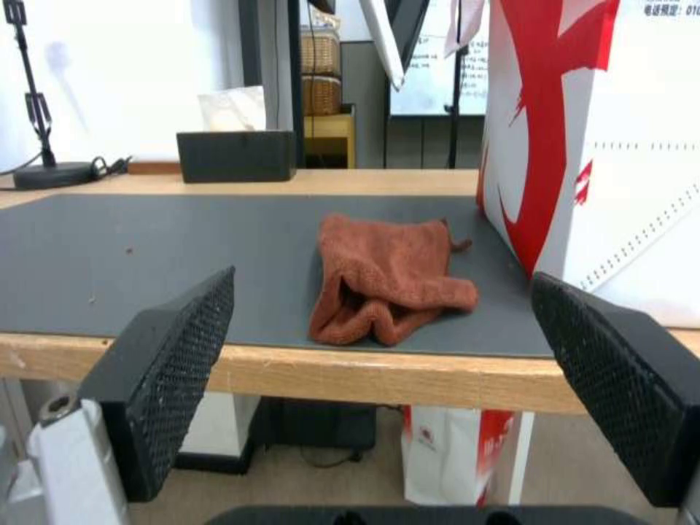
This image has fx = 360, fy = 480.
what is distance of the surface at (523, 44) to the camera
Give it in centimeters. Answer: Estimated at 31.0 cm.
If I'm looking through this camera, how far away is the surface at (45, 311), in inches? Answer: I'd estimate 11.4 in.
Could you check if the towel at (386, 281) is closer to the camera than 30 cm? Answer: yes
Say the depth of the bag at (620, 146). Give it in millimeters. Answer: Estimated at 231 mm.
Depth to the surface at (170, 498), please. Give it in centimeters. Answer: The depth is 113.0 cm.
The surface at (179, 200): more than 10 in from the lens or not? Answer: yes
